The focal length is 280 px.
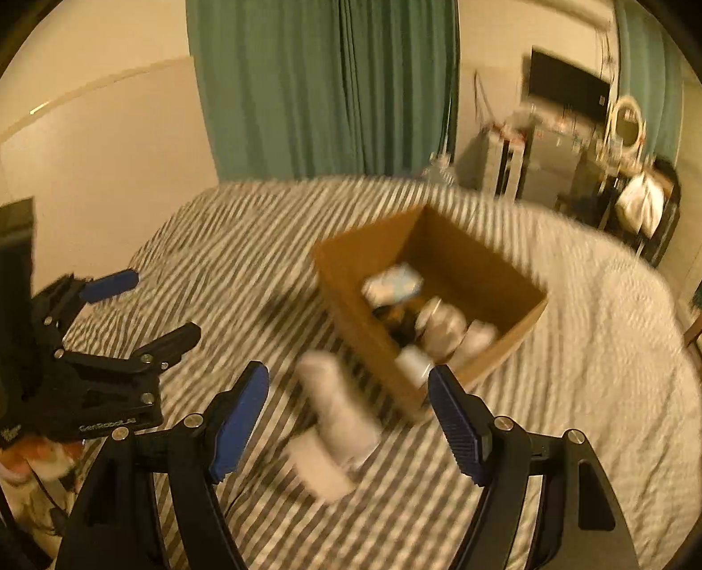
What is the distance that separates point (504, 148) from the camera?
1.460 m

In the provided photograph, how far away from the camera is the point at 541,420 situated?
9.51 inches

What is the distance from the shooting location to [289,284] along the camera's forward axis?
0.436 m

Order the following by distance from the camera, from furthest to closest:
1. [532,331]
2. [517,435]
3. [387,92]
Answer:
[387,92] → [532,331] → [517,435]

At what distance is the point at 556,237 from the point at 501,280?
0.317 meters

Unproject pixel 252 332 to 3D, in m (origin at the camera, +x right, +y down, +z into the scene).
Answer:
(-0.142, 0.068, 0.376)

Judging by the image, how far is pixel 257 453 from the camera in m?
0.259

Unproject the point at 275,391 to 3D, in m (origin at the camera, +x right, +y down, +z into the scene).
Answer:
(-0.087, 0.123, 0.292)

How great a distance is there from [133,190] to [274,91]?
0.978 meters

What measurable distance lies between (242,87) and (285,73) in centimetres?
38.7

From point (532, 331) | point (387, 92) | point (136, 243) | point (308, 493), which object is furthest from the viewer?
point (387, 92)

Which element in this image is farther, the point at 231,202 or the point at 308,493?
the point at 231,202

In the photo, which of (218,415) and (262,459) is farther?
(262,459)

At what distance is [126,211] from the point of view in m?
0.555

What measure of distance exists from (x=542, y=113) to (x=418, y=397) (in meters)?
2.371

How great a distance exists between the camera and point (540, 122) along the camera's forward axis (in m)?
1.339

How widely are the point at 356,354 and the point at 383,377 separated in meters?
0.068

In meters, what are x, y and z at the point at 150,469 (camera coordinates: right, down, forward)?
(-0.068, 0.061, 0.058)

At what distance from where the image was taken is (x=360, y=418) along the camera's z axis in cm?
23.0

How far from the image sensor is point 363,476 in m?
0.234

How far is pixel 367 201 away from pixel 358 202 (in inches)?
0.85

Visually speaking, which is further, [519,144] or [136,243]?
[519,144]

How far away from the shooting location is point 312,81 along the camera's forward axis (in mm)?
1436
